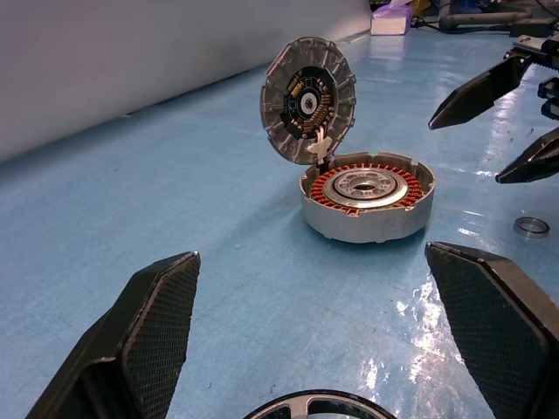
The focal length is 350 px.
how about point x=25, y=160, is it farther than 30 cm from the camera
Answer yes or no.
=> Yes
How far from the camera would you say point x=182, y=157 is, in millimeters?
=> The camera is 390 mm from point x=182, y=157.
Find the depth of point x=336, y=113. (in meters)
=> Its depth is about 0.275 m.
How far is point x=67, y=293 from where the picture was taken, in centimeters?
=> It's 22.8 cm away.
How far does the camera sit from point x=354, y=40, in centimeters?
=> 87.6 cm from the camera.
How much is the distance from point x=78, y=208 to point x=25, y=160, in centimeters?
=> I get 17.5 cm.
